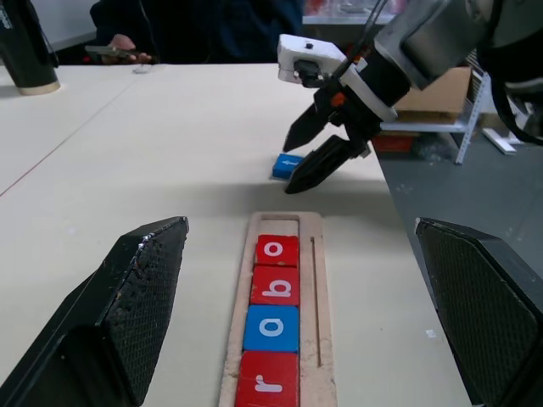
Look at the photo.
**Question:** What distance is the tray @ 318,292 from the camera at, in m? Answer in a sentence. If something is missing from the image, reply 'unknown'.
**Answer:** The tray @ 318,292 sits 0.227 m from the camera.

